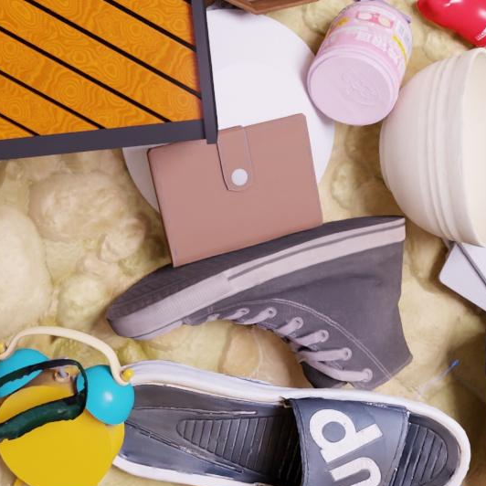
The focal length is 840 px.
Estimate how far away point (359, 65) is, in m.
0.598
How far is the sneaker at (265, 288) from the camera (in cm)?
61.6
